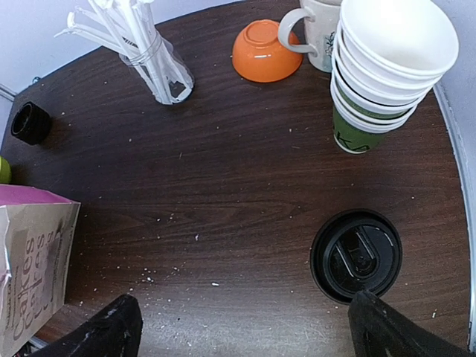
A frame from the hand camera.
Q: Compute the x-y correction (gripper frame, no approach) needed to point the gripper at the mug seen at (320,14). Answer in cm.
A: 8.9 to the right; 16.3 up
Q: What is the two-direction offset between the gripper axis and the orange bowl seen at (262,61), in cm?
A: 2.8 to the right; 10.6 up
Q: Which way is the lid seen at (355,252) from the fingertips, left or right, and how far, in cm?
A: 9.6 to the right
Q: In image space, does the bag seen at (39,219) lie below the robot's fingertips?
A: No
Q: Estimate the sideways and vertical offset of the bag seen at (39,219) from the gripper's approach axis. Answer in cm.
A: 28.0 to the left; 7.2 down
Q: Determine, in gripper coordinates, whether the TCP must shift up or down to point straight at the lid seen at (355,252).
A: down
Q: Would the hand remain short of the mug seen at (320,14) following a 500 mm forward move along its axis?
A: No
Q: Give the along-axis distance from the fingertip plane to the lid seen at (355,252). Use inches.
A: 3.5
